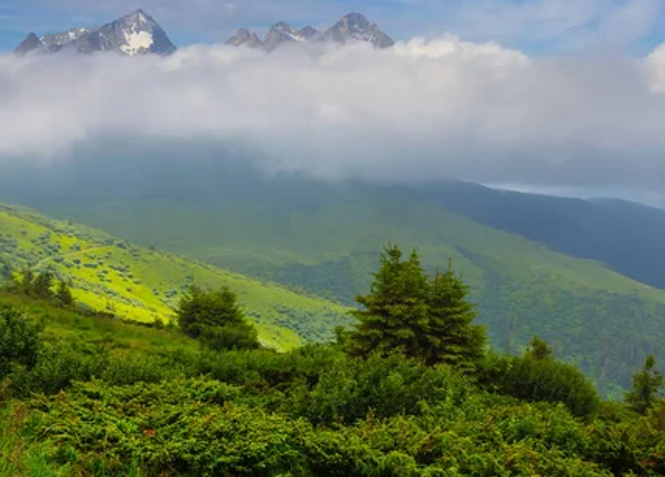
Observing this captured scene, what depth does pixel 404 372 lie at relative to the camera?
14002mm

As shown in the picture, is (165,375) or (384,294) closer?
(165,375)

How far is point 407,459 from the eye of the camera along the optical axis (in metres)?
7.79

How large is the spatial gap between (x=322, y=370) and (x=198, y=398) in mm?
4784

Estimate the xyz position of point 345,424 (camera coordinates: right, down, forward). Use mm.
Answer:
(296, 3757, 11056)

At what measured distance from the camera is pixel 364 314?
28424 mm

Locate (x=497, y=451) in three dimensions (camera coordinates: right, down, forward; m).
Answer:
(2.63, 3.37, 8.51)

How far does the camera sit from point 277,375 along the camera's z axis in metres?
16.5

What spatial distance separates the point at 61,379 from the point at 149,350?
40.8 ft

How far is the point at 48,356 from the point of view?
13.5 m

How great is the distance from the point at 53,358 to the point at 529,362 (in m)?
20.3

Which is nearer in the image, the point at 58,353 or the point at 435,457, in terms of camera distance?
the point at 435,457

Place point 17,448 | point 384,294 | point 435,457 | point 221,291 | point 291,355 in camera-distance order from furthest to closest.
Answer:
point 221,291, point 384,294, point 291,355, point 435,457, point 17,448

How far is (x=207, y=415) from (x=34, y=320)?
9967 mm

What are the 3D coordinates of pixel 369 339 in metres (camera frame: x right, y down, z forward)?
(1.95, 5.25, 28.12)

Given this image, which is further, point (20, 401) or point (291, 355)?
point (291, 355)

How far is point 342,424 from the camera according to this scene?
10393mm

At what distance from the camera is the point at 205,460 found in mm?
8021

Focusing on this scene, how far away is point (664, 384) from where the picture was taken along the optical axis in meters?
40.1

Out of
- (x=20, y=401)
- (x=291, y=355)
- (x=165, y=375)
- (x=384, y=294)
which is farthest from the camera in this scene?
(x=384, y=294)

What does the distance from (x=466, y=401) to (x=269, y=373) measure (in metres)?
6.56

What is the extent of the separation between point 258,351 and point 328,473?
10537 millimetres

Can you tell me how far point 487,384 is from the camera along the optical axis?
81.2 feet
